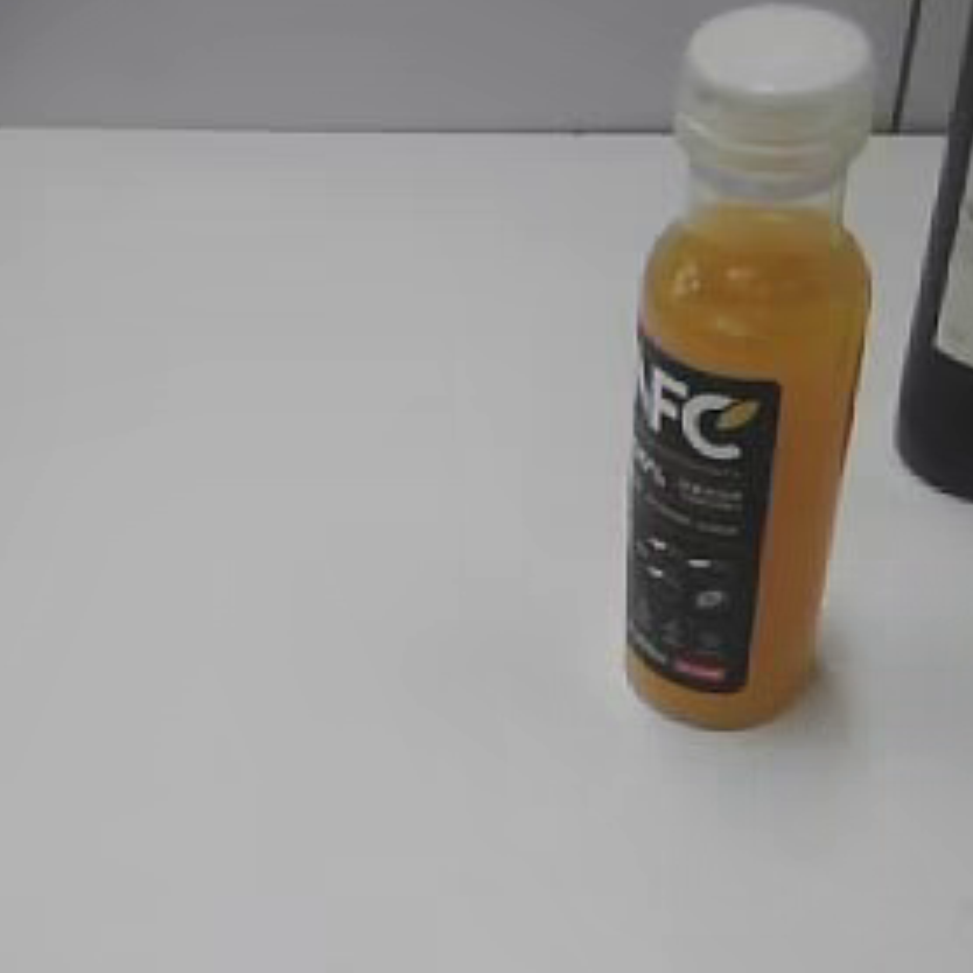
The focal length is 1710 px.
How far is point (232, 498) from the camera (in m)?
0.542
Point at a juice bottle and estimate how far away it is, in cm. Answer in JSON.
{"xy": [747, 379], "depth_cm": 38.2}
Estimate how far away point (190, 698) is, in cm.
48.2
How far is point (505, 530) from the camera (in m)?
0.530
